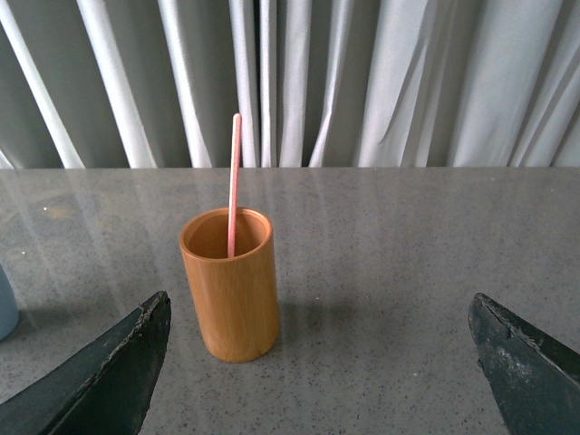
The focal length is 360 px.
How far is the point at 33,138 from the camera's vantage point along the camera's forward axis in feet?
2.370

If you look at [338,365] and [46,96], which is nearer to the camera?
[338,365]

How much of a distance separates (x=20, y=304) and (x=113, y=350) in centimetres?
45.2

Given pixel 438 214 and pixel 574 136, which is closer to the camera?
pixel 438 214

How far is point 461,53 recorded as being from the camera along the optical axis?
0.601 metres

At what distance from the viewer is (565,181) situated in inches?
25.39

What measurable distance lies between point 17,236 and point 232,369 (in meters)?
0.420

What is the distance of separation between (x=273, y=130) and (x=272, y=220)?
20.0 cm

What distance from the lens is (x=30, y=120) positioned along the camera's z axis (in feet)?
2.303

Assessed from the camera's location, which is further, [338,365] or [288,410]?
[338,365]

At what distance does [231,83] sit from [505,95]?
0.474 m

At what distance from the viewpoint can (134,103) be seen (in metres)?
0.641

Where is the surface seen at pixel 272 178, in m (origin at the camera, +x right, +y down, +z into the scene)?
(-0.033, -0.081, 0.677)

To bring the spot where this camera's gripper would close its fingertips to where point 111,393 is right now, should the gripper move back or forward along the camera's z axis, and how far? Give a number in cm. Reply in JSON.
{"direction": "back", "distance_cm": 2.9}

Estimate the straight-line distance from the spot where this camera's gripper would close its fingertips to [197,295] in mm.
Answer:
236

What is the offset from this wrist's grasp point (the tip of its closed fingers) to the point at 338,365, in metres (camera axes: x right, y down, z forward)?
(0.039, 0.118, 0.248)

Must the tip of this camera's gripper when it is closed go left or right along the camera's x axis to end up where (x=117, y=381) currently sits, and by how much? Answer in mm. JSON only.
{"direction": "left", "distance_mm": 43}

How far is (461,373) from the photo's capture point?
33.8 centimetres

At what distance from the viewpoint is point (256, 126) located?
67.3 centimetres

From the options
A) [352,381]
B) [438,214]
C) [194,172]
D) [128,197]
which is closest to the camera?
[352,381]

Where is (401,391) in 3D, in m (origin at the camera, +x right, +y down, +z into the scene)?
(0.101, 0.155, 0.326)

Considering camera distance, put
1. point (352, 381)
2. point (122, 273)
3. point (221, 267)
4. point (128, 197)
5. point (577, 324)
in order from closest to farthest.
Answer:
point (221, 267)
point (352, 381)
point (577, 324)
point (122, 273)
point (128, 197)

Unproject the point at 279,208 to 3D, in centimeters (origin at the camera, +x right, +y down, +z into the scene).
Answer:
(-1.7, -2.0, 58.6)

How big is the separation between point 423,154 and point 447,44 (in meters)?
0.193

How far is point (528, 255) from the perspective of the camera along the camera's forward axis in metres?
0.480

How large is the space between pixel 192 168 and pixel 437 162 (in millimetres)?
486

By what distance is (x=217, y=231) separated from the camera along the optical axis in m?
0.349
